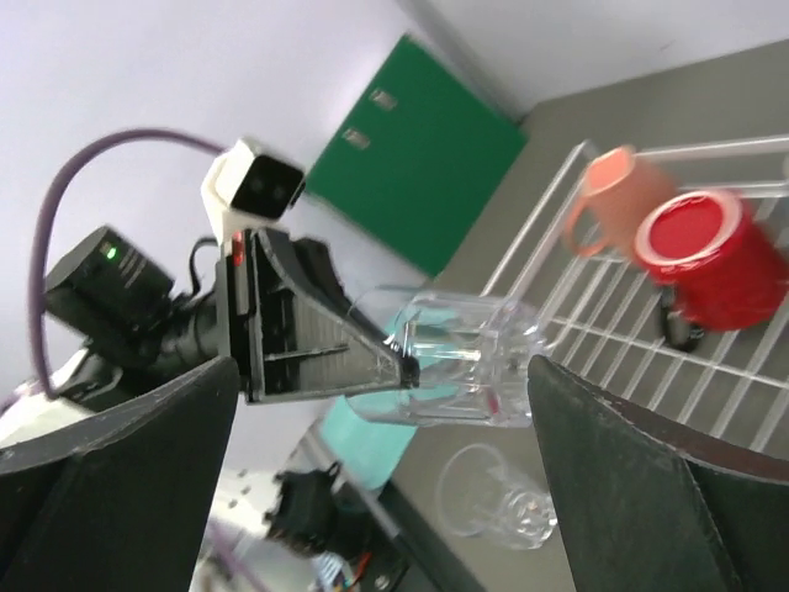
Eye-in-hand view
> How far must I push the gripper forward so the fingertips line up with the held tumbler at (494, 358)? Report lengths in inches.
1.7 in
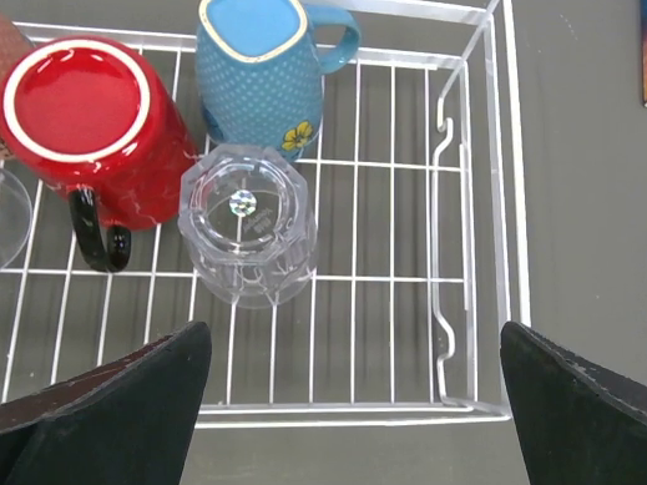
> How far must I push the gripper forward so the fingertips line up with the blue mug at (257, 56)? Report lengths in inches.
6.3 in
